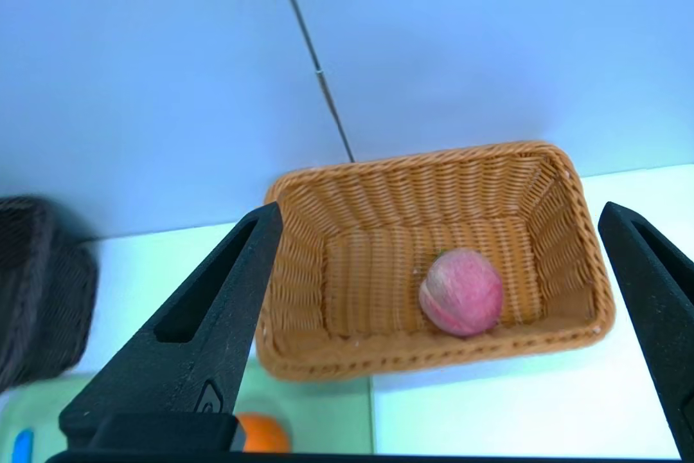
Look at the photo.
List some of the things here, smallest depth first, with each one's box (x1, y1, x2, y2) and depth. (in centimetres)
1. orange fruit: [236, 413, 290, 453]; 33.8 cm
2. pink peach: [419, 248, 504, 336]; 35.0 cm
3. brown wicker basket: [256, 142, 614, 381]; 46.1 cm

